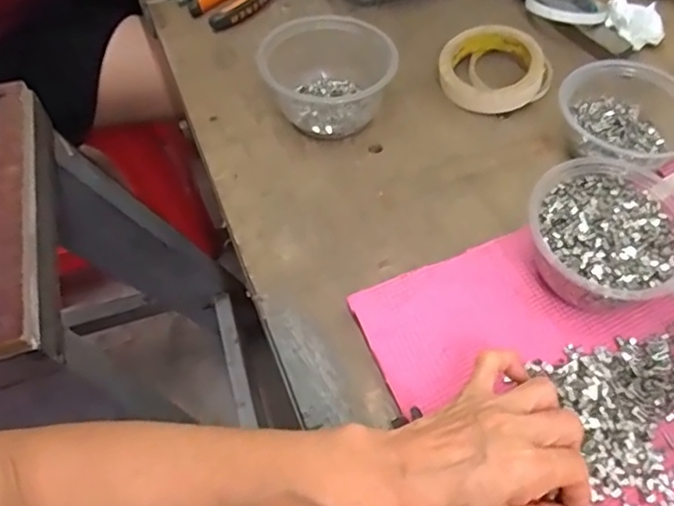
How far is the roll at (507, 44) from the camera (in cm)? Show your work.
Edges: (437, 70), (551, 70)
Physical size ≈ 11.0 cm
Apparent size = 551 − 437 = 114 px
Focal length ≈ 600 px
Distance = focal length × physical size / apparent size = 600 × 11.0 / 114 = 57.9 cm
